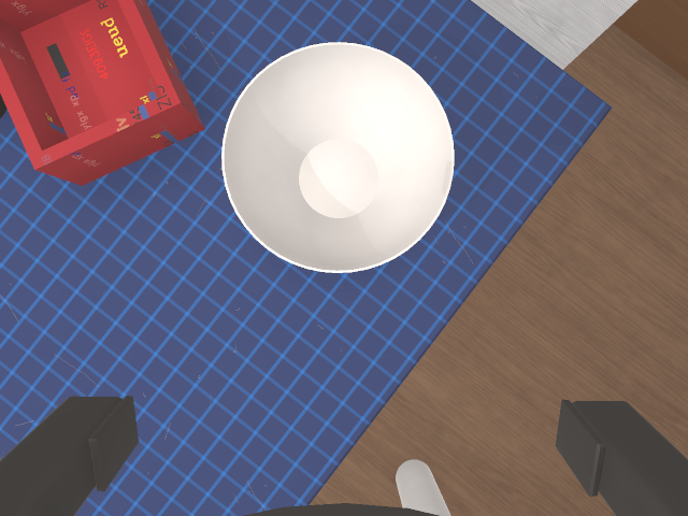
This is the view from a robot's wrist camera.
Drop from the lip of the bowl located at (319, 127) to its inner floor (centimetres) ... 5.7 cm
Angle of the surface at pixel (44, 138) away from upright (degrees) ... 0 deg
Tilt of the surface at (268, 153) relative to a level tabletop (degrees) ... 53 deg
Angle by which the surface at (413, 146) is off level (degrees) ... 55 deg
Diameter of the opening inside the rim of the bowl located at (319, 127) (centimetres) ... 12.3 cm
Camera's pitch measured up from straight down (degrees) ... 2 deg
